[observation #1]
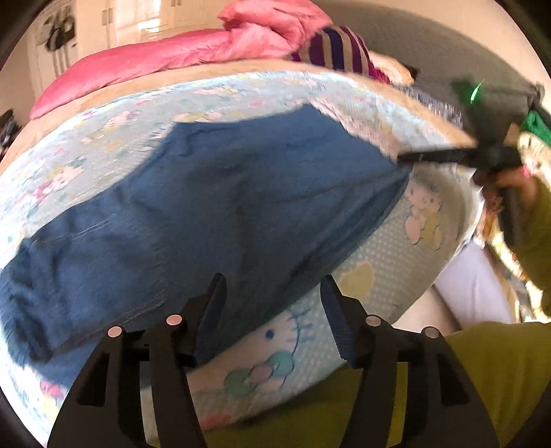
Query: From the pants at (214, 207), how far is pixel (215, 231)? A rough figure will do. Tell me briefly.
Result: 25 mm or so.
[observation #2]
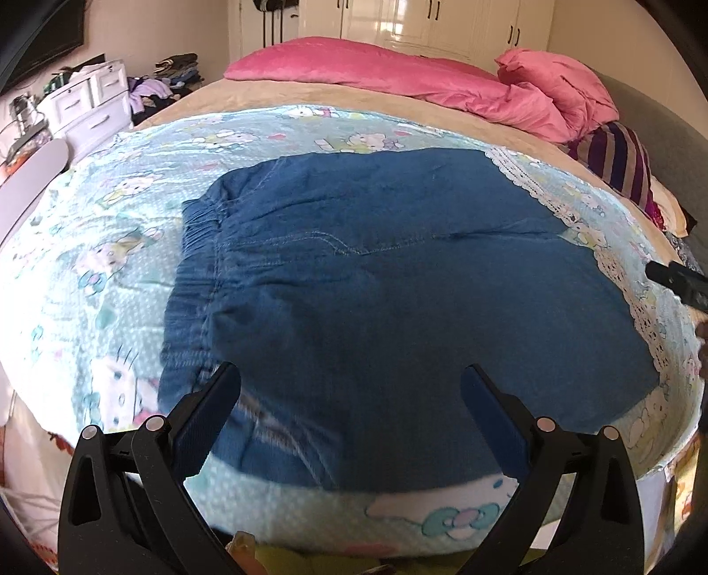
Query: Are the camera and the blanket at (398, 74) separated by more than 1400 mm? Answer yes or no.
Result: no
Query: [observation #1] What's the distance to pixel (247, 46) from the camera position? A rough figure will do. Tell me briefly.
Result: Looks like 623 mm.
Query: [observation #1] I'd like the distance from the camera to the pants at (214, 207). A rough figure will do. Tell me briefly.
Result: Maybe 170 mm.
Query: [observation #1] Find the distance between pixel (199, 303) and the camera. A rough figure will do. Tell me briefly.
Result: The camera is 84 mm from pixel (199, 303).
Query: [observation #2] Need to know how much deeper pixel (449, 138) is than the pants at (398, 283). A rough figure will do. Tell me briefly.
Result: Roughly 242 mm farther from the camera.
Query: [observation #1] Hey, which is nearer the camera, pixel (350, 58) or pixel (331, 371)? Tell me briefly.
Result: Pretty sure it's pixel (331, 371).
